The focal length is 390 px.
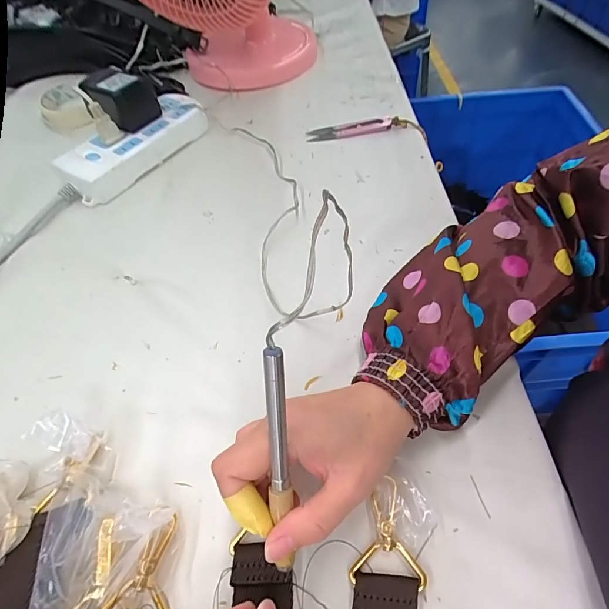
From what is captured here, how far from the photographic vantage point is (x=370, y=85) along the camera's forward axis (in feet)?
1.862

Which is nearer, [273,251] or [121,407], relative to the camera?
[121,407]

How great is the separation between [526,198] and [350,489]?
23.0 cm

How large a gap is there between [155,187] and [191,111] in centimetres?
11.1

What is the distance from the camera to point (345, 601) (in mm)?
204

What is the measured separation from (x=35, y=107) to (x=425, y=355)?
62.3cm

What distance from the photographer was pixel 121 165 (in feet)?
1.526

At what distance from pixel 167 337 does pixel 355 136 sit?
323mm

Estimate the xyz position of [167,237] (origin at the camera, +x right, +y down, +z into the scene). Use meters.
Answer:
(-0.139, -0.066, 0.426)

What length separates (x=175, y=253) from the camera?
0.408 m

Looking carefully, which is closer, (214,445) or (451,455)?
(451,455)

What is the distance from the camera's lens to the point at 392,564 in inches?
8.28

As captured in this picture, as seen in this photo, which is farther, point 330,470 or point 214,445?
point 214,445

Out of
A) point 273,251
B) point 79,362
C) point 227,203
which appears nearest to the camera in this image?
point 79,362

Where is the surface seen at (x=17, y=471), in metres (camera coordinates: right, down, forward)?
(-0.187, 0.111, 0.264)

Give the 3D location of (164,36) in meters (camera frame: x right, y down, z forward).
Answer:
(-0.204, -0.396, 0.652)

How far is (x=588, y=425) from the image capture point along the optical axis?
22.3cm

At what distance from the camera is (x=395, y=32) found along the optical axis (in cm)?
135.9

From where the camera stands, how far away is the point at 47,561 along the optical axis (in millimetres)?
189

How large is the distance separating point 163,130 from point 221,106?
4.16 inches

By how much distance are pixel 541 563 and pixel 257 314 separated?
0.266 m

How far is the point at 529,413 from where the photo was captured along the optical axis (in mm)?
253

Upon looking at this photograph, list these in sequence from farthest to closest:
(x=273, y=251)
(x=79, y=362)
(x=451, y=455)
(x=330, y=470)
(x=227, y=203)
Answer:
(x=227, y=203) → (x=273, y=251) → (x=79, y=362) → (x=451, y=455) → (x=330, y=470)
